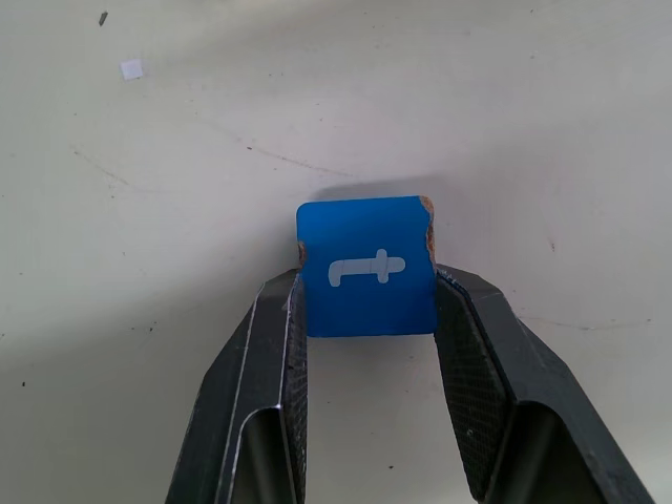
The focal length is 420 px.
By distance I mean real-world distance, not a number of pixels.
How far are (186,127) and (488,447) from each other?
9.3 centimetres

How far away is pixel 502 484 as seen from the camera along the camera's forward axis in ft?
0.211

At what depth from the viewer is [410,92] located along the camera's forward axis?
102mm

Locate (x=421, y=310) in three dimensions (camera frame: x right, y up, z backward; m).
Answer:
(0.019, -0.013, -0.089)

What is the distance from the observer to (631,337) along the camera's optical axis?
0.096 m

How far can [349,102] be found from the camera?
10.2 cm

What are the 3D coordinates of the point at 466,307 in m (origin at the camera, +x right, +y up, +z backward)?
(0.025, -0.010, -0.075)

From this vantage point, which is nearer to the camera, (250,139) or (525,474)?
(525,474)

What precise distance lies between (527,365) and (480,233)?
0.140 ft

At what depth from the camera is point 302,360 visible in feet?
0.256

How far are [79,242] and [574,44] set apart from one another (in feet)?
0.431

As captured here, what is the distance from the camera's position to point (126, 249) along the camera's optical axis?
100 millimetres

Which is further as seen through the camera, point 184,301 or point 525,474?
point 184,301

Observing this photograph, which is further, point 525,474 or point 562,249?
point 562,249

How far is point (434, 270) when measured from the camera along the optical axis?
9.0 cm

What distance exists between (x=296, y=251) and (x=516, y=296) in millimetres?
54

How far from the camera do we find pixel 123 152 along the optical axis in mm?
101

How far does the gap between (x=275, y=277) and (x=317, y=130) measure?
38 mm

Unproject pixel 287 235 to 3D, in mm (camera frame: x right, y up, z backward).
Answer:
(-11, 4, -102)

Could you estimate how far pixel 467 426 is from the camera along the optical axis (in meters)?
0.073

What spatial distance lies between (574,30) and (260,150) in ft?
0.272
